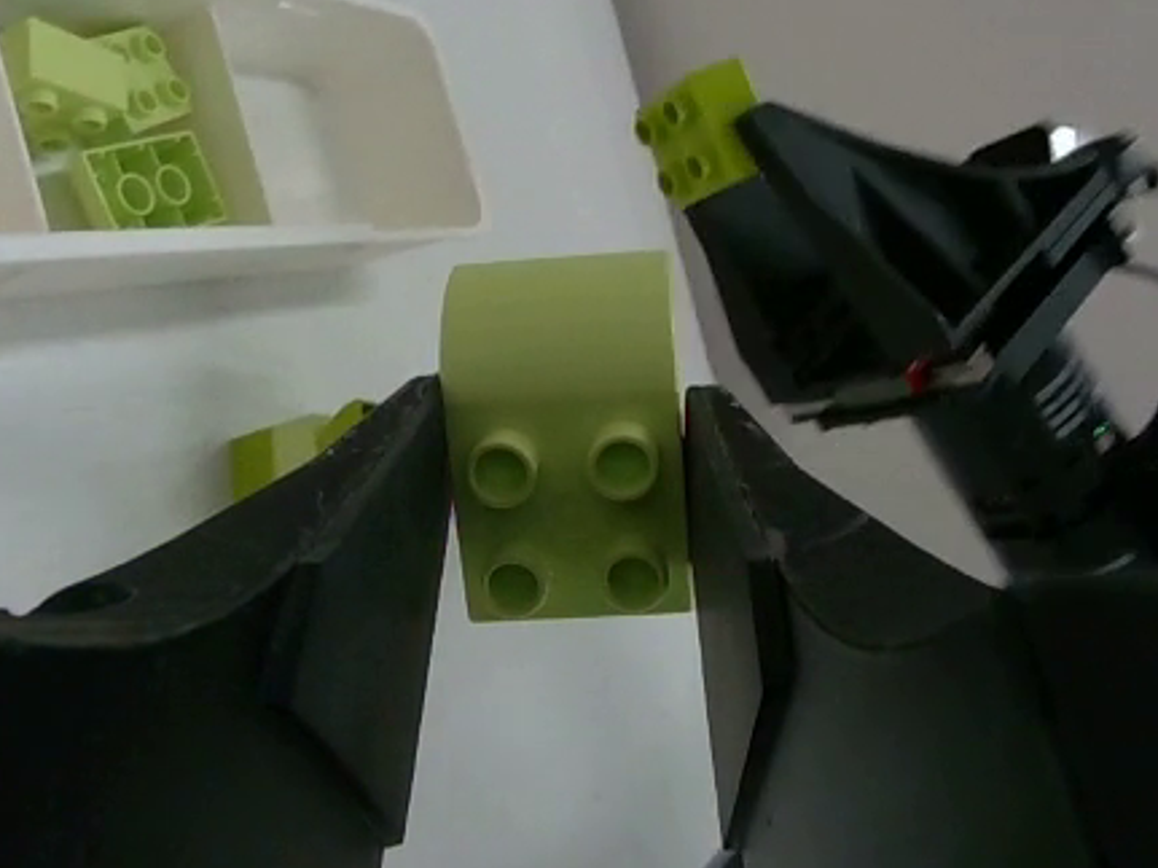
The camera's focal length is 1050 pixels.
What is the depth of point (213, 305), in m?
0.37
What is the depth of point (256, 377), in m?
0.38
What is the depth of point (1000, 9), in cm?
77.9
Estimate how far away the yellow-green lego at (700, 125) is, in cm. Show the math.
True span ≈ 3.0 cm
Endpoints: (682, 83), (728, 186)
Span in the image = √((728 − 682)² + (186 − 83)²) = 113 px
Depth = focal length × true span / span in the image = 1050 × 3.0 / 113 = 27.9 cm
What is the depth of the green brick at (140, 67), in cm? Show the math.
True span ≈ 3.2 cm
Endpoints: (125, 29), (164, 123)
Span in the image = √((164 − 125)² + (123 − 29)²) = 102 px
Depth = focal length × true span / span in the image = 1050 × 3.2 / 102 = 32.9 cm
